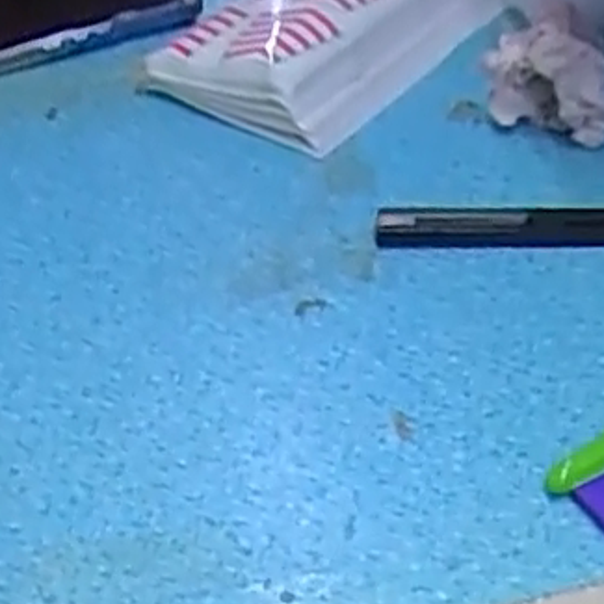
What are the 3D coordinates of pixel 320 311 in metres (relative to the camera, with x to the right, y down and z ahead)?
(0.006, 0.003, 0.373)

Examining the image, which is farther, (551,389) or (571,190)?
(571,190)

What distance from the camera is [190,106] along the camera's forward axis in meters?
0.47

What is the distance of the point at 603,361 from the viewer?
344mm

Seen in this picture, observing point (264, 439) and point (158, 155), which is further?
point (158, 155)

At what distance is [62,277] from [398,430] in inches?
5.62

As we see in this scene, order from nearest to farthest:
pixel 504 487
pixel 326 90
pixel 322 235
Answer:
pixel 504 487 → pixel 322 235 → pixel 326 90

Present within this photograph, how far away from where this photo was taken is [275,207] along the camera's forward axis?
42.3cm

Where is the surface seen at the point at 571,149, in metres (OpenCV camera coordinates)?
(0.109, -0.061, 0.439)

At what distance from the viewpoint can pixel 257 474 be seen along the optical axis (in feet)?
1.04

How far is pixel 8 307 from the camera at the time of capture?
38.2 centimetres

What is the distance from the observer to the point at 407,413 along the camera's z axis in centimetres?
33.2

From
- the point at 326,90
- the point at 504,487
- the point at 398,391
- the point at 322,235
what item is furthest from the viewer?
the point at 326,90

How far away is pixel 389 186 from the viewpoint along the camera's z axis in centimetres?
42.1

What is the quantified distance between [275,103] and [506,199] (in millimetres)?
102

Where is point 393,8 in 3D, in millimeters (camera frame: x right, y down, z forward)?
(41, -132, 498)

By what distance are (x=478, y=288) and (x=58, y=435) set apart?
152mm

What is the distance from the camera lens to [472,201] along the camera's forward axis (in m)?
0.41

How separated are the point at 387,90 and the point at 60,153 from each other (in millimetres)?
146

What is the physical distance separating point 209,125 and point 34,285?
4.55 inches

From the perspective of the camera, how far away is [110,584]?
290 millimetres

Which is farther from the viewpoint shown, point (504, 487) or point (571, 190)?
point (571, 190)

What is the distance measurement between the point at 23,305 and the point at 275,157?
0.13 metres
